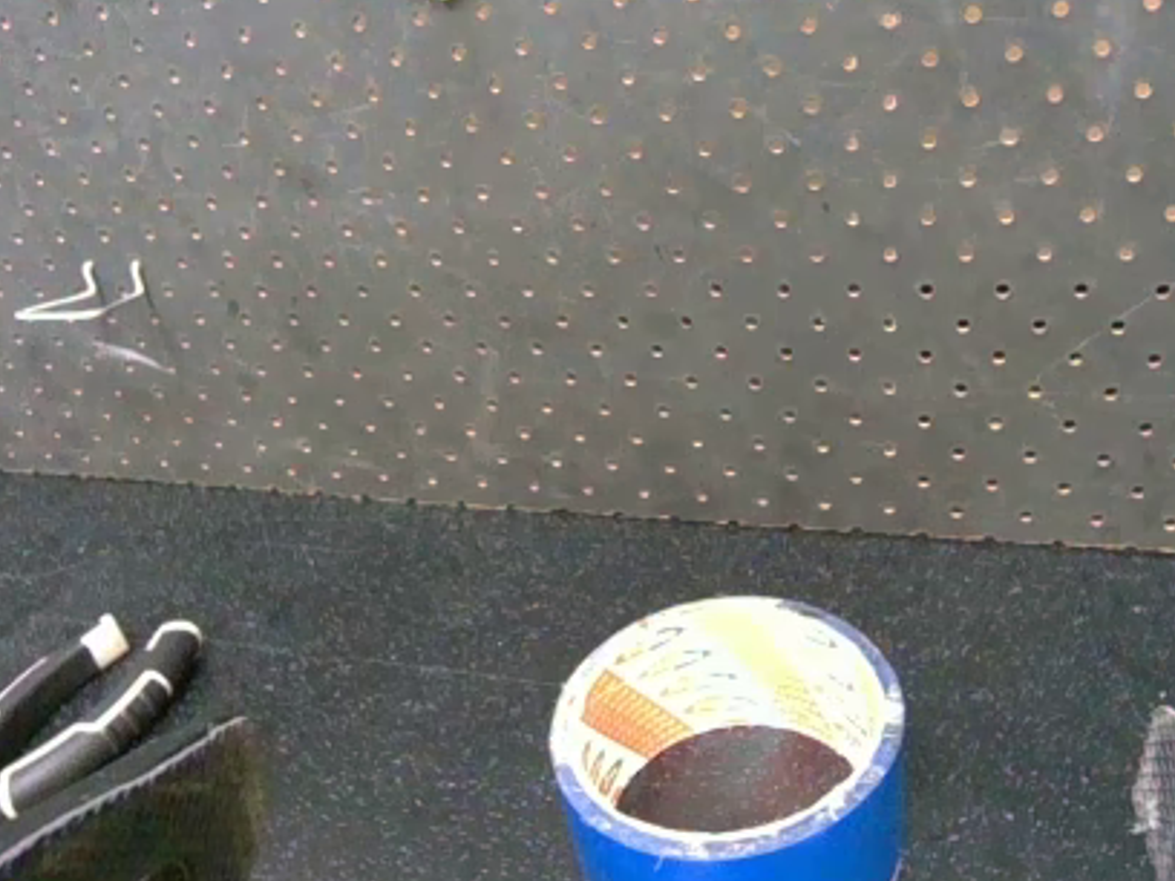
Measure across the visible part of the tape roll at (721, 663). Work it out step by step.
Actual span ≈ 8.5 cm
Edges: (554, 771), (899, 771)
Span in the image = 899 − 554 = 345 px
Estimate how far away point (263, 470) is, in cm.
48.8
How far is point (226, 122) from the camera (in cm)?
39.3
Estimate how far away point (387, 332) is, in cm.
42.5
